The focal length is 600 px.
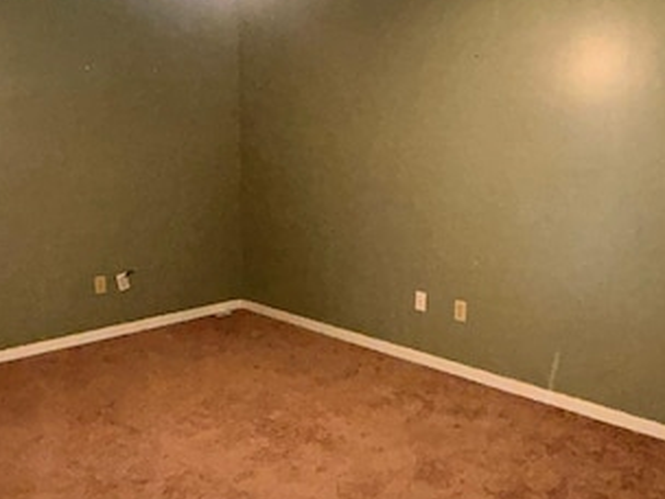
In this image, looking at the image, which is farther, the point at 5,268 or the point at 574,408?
the point at 5,268

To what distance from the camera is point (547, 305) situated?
2991 millimetres

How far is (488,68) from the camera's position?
3085 mm

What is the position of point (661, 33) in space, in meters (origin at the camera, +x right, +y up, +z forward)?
(1.40, 0.91, 2.48)

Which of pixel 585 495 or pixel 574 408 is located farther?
pixel 574 408

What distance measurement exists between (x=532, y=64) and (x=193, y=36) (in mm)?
2463

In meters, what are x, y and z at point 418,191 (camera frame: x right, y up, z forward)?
(0.51, 0.34, 3.49)

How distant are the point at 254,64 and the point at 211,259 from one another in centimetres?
148

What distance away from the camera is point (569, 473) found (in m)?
2.36

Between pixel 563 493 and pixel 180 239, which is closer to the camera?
pixel 563 493

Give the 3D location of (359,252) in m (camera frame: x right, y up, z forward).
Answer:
(0.19, -0.02, 3.88)

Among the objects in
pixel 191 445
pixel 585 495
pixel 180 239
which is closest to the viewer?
pixel 585 495

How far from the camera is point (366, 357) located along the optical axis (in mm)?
3701

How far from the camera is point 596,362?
2.84 metres

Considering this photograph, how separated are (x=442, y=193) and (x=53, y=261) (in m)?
2.44

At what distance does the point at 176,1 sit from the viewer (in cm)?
418

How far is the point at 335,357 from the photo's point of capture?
12.1 ft

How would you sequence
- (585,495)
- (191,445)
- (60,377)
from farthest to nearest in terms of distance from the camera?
(60,377)
(191,445)
(585,495)

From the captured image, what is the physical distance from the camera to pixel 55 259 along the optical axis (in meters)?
3.85

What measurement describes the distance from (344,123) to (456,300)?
1339 millimetres

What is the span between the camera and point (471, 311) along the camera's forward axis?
131 inches

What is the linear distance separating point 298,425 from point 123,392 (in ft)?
3.34

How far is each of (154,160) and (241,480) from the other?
2.55 meters
